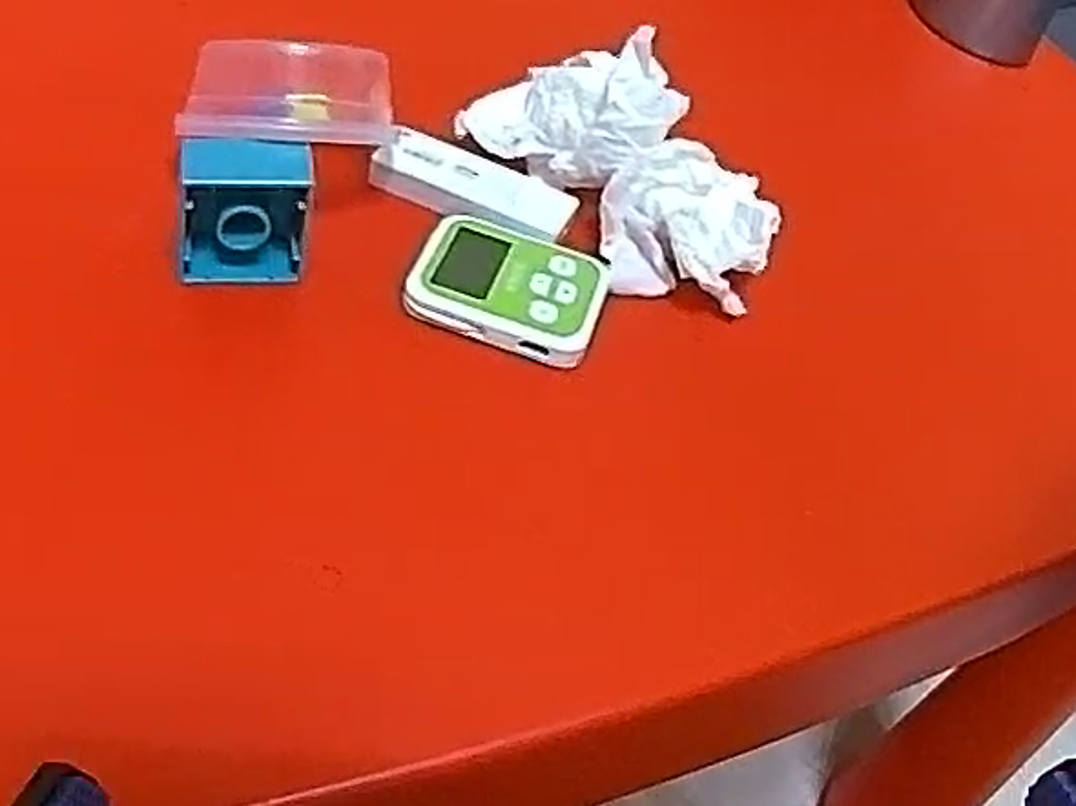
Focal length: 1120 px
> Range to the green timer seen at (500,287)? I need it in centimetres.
That's 27.7 centimetres.
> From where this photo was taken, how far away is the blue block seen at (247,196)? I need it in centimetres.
25.1 centimetres, roughly.
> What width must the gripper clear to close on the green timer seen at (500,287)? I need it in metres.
Close to 0.047 metres.
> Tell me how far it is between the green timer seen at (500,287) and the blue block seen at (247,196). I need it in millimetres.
Roughly 67 millimetres in a straight line.
